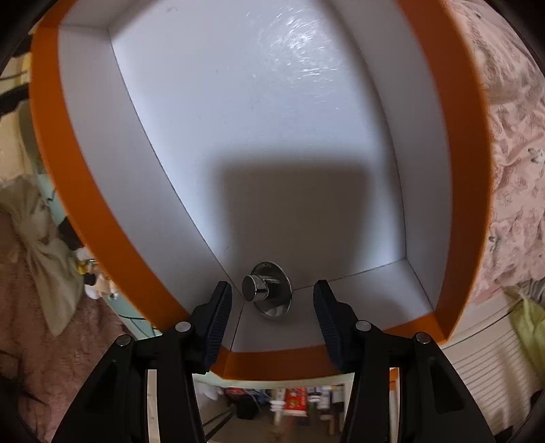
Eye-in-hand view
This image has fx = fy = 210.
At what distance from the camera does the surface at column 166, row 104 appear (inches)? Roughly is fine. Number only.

4

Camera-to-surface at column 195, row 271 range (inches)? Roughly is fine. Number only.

5

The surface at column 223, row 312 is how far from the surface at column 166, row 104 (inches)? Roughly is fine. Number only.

5

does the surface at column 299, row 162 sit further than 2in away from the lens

yes

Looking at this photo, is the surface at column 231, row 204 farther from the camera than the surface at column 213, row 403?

no

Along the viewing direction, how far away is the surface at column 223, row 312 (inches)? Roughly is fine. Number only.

4

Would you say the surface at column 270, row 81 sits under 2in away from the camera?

no

